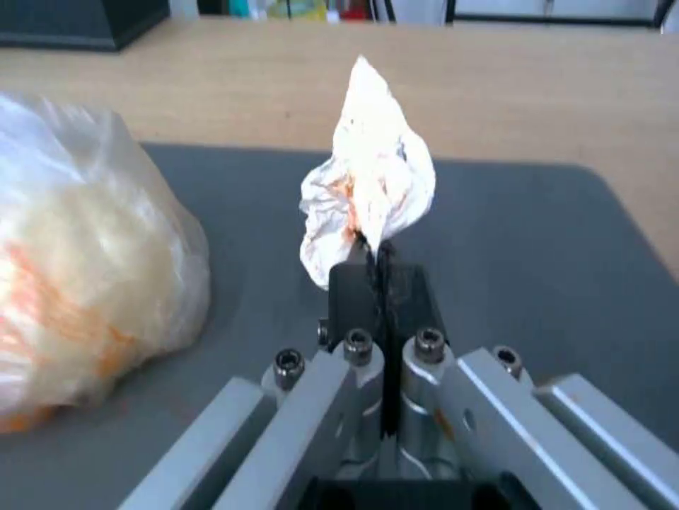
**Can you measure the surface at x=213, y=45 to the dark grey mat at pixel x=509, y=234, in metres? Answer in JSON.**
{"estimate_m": 0.340}

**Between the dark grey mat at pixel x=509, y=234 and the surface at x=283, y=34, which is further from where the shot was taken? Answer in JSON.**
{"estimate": "surface at x=283, y=34"}

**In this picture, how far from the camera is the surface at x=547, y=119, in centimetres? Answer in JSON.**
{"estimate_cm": 25.0}

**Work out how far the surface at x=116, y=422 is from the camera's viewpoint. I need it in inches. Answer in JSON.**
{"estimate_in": 4.4}

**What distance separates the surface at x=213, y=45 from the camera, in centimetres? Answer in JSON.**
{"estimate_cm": 37.1}

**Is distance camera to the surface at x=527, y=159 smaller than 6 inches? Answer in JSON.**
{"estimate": false}

